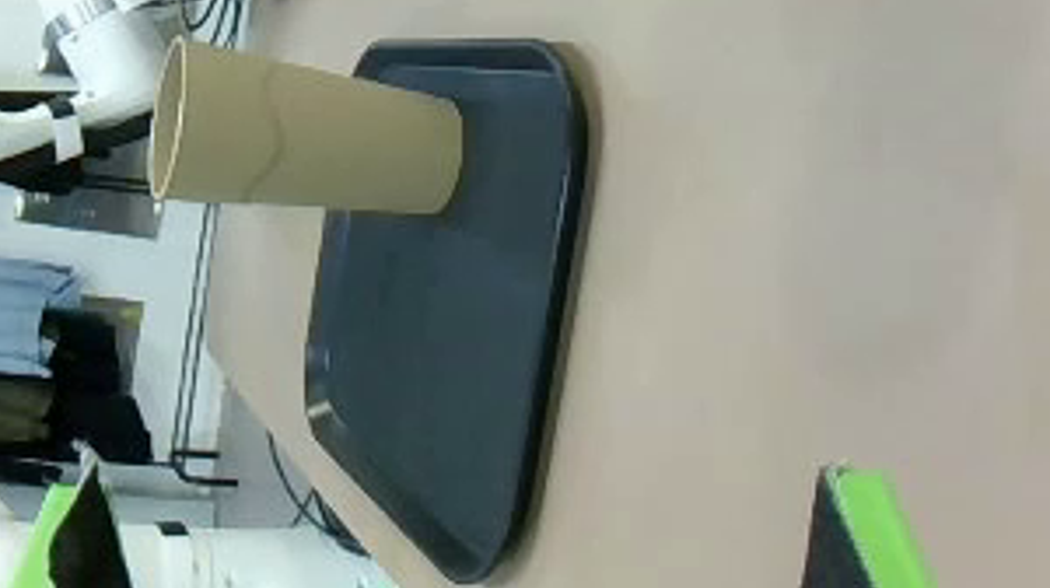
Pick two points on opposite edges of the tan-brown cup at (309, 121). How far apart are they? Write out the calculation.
Actual size ≈ 7.1 cm
Opposite edges: (300, 206), (315, 70)
Apparent size = sqrt((315 - 300)^2 + (206 - 70)^2) = 137 px
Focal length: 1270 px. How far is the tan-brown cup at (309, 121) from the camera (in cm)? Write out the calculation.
Depth = focal length * actual size / apparent size = 1270 * 7.1 / 137 = 65.8 cm
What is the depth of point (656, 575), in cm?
46.3
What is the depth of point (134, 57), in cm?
124.2
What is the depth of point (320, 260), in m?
0.88
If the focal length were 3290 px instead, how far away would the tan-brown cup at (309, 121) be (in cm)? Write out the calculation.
Depth = focal length * actual size / apparent size = 3290 * 7.1 / 137 = 170.5 cm
